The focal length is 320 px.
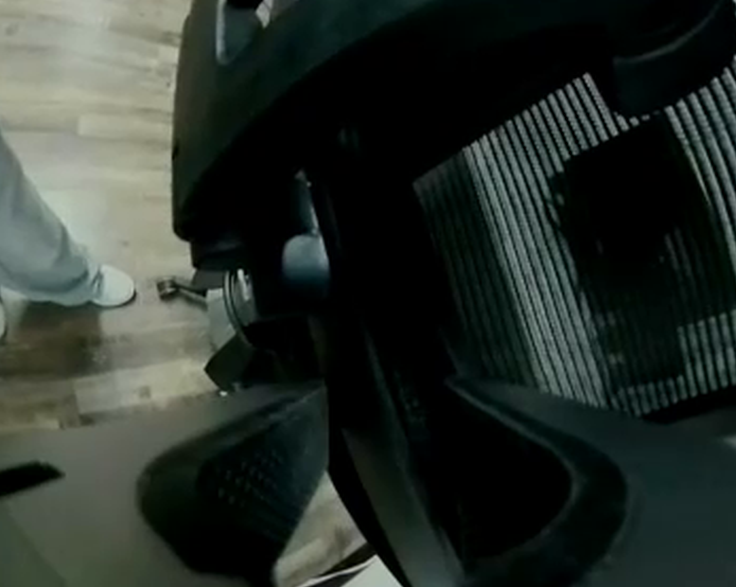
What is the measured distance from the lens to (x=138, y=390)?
825mm

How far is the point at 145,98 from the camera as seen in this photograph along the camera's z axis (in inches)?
36.80

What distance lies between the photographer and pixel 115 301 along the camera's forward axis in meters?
0.813

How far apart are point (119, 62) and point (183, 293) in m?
0.964

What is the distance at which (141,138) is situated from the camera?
3.012 ft

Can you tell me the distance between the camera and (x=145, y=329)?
0.868 metres

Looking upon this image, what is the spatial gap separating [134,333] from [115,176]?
513 mm

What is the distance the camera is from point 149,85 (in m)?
0.948

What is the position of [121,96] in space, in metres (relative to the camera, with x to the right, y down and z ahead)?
(-0.937, -0.681, 0.876)

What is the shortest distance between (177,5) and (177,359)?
1631 mm

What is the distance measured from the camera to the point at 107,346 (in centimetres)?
78.9

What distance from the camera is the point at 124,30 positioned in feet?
2.856

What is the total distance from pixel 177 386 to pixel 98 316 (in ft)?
0.997

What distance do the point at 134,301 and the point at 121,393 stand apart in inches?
10.46

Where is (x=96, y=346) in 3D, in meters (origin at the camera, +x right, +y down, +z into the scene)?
(-0.760, 0.182, 0.770)

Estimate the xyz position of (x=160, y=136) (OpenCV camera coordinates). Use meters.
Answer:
(-0.778, -0.541, 0.965)

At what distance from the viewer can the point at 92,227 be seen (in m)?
0.796

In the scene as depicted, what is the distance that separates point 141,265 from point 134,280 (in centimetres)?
5.1
